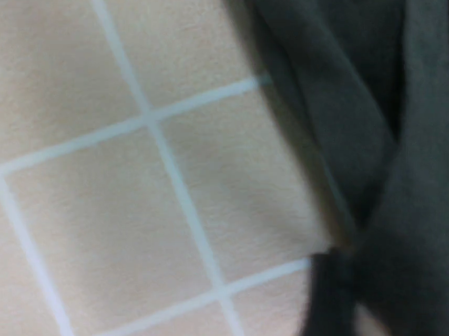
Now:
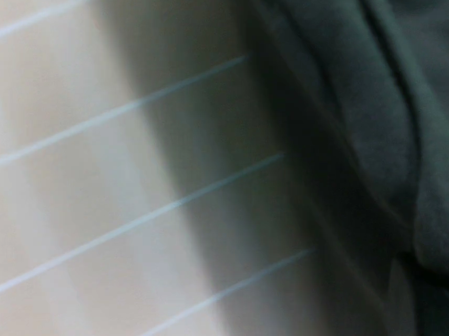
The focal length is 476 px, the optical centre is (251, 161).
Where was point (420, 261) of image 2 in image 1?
on the gripper
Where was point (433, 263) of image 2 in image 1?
on the gripper
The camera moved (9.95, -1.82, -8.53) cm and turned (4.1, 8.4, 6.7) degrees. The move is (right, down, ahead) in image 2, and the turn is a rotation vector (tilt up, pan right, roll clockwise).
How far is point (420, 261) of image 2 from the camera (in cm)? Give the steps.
Match in image 1: it moves with the camera, so can't triangulate
Depth: about 11.1 cm
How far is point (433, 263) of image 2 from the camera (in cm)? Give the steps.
Match in image 1: it moves with the camera, so can't triangulate
Depth: about 11.1 cm
